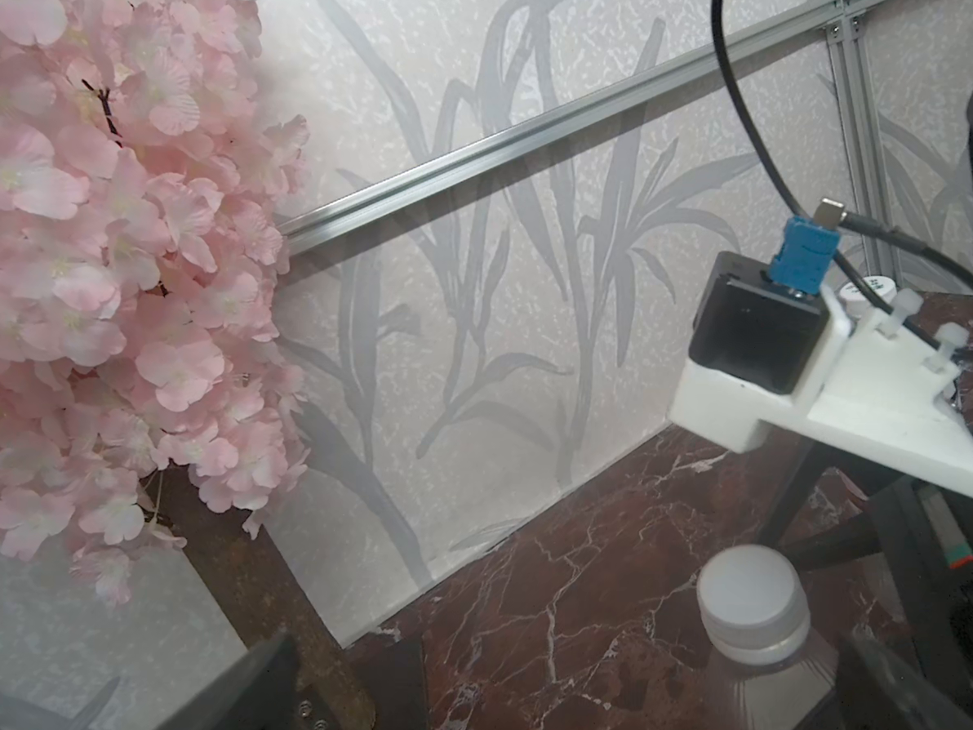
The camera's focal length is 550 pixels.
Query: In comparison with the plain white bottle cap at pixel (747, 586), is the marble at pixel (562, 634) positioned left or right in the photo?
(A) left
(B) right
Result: (A) left
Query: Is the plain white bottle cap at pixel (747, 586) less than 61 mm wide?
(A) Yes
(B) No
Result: (A) Yes
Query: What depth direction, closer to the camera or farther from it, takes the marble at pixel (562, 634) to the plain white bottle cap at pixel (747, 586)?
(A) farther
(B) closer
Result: (B) closer
